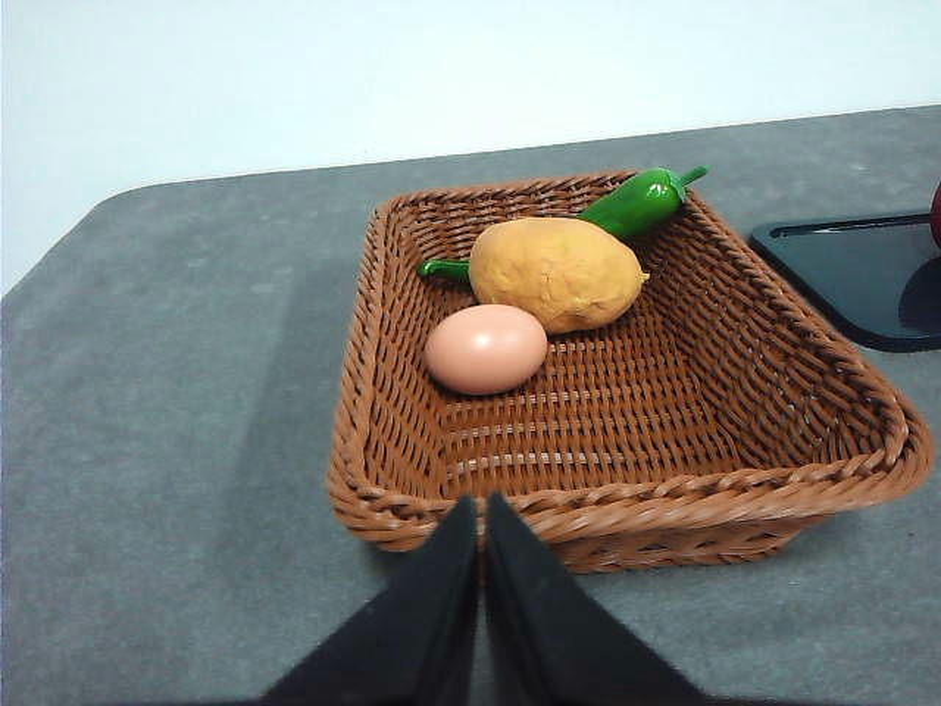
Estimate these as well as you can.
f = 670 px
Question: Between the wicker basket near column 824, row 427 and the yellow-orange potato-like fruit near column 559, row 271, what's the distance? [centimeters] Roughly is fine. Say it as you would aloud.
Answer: Fourteen centimetres

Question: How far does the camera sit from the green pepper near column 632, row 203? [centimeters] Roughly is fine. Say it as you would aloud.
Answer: Thirty-nine centimetres

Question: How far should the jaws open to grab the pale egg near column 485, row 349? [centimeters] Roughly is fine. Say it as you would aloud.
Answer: Six centimetres

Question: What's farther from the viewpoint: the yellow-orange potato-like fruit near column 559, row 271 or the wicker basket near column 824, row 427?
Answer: The yellow-orange potato-like fruit

